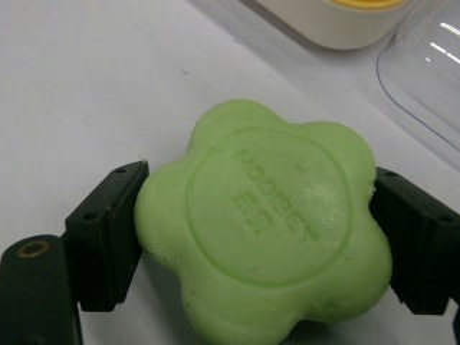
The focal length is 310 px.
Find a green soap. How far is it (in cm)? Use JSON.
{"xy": [255, 222], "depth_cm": 6.6}
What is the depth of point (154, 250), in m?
0.071
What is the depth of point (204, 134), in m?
0.074
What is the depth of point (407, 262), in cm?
7.0
